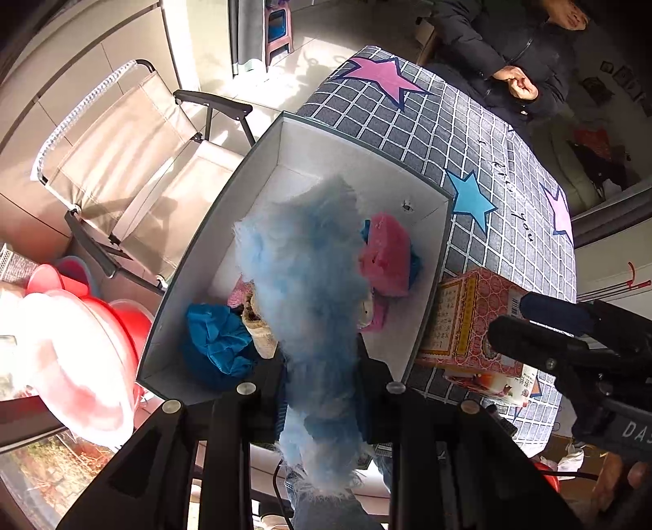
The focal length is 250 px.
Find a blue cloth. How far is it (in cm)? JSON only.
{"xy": [218, 334], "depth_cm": 21.5}
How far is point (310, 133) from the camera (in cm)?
23.2
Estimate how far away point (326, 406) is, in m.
0.088
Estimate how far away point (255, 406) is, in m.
0.074
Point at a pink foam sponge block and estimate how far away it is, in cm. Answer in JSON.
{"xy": [386, 256], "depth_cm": 21.2}
